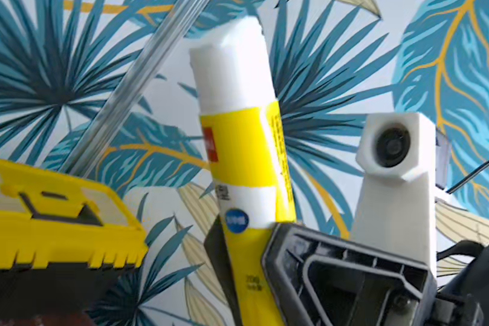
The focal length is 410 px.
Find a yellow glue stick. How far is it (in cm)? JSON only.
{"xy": [229, 55], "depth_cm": 11.4}
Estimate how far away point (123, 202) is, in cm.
79.4
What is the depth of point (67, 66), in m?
0.69
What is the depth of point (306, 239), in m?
0.13
